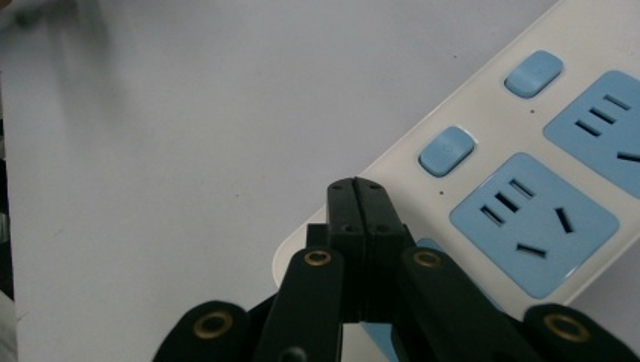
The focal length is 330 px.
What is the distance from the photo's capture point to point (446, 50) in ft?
0.525

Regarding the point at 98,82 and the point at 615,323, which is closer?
the point at 615,323

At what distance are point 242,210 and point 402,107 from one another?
3.58 inches

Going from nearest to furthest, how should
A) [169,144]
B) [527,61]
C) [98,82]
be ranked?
[527,61], [169,144], [98,82]

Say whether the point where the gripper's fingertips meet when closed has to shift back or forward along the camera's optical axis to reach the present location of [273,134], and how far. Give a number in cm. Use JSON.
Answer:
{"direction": "forward", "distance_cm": 5.6}

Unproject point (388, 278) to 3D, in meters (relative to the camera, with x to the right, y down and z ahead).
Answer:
(0.016, 0.022, 0.076)

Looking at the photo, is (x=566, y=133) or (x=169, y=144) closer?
(x=566, y=133)

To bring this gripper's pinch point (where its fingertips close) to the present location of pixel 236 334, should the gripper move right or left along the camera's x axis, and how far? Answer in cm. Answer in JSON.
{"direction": "left", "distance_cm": 2.3}

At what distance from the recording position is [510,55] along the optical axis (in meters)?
0.119

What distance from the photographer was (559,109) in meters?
0.107

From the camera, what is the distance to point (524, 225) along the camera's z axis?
0.319 ft

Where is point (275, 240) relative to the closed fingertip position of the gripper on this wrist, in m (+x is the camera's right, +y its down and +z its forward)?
(-0.029, 0.018, 0.036)

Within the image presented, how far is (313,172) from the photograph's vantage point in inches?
6.12

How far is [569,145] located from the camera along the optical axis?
0.335ft

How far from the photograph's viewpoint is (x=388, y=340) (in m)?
0.081

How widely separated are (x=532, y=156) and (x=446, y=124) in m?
0.029

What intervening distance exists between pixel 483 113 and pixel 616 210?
0.047 meters

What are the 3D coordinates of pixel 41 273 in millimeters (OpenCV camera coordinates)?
(-150, 50, 176)

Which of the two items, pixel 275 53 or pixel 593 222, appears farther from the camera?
pixel 275 53

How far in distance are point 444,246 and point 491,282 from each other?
0.016m

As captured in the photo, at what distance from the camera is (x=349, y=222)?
8.0 cm

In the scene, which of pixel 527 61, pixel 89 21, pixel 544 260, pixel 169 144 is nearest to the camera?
pixel 544 260

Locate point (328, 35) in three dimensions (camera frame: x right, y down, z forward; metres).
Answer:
(0.005, -0.082, 0.184)

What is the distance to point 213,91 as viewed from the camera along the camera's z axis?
191 mm

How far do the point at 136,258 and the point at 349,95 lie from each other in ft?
0.443

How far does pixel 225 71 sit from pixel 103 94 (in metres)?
0.091

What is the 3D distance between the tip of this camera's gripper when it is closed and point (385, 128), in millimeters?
57
